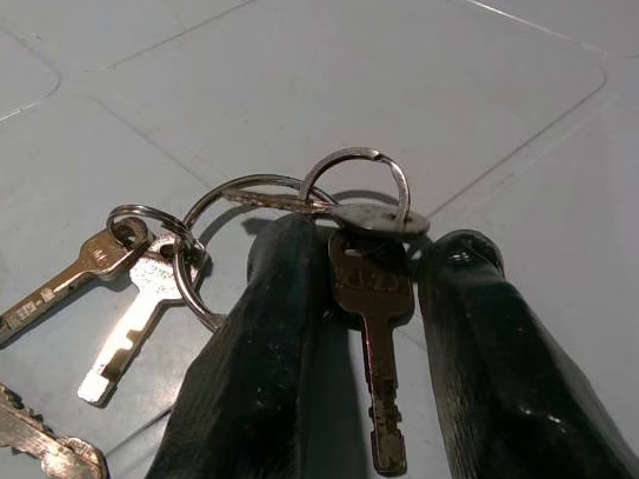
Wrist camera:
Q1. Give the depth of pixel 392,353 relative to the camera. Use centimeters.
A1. Somewhere near 9.8 cm.

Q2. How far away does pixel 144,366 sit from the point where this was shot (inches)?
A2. Close to 4.0 in.

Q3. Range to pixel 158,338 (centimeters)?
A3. It's roughly 10.5 cm from the lens.

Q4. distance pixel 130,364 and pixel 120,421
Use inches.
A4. roughly 0.5 in

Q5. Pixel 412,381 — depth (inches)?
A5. Maybe 3.8 in.

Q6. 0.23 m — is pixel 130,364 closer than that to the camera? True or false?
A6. True

